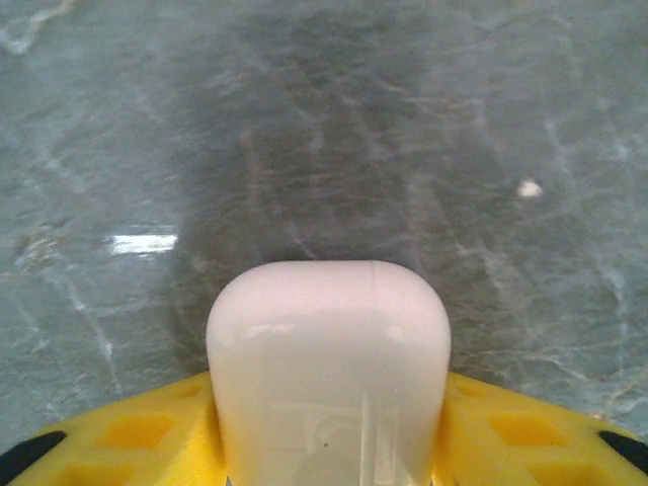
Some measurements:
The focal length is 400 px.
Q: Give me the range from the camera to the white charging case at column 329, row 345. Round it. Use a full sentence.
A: Seen from the camera, the white charging case at column 329, row 345 lies at a depth of 7 cm.
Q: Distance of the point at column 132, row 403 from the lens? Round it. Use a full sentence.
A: Measured from the camera, the point at column 132, row 403 is 7 cm away.
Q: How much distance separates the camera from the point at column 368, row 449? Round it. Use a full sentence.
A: In camera coordinates, the point at column 368, row 449 has a depth of 7 cm.
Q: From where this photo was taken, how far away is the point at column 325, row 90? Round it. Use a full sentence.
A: The point at column 325, row 90 has a depth from the camera of 7 cm.
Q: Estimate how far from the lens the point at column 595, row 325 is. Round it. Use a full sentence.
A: The camera sees the point at column 595, row 325 at a depth of 8 cm.
